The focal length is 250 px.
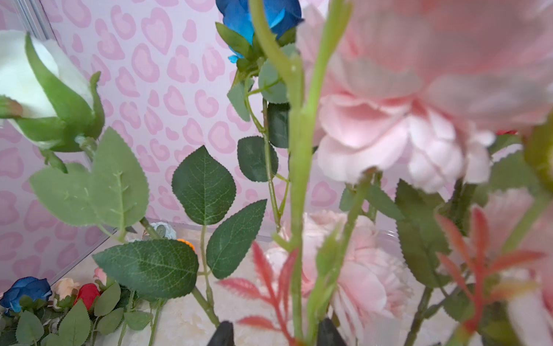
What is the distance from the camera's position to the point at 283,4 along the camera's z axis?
16.8 cm

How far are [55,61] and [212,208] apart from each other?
112mm

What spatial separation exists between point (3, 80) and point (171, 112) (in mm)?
490

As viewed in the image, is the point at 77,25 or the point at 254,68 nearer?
the point at 254,68

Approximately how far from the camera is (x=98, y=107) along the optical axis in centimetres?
14.3

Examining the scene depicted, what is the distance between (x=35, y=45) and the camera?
13.1 centimetres

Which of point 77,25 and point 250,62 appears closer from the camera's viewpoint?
point 250,62

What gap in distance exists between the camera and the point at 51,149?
139mm

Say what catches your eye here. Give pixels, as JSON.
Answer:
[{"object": "green peony stem", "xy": [299, 306]}]

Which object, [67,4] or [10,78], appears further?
[67,4]

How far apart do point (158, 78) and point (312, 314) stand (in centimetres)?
58.7

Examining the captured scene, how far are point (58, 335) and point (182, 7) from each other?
585 millimetres

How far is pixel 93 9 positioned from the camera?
1.789ft

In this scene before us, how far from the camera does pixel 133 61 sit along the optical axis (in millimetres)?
568

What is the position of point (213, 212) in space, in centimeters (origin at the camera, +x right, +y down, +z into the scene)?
(-4.3, 2.6, 16.7)

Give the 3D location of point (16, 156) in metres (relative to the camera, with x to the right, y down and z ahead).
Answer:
(-0.588, -0.033, 0.557)

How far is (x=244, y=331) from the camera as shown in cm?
42.4

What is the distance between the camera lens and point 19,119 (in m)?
0.122
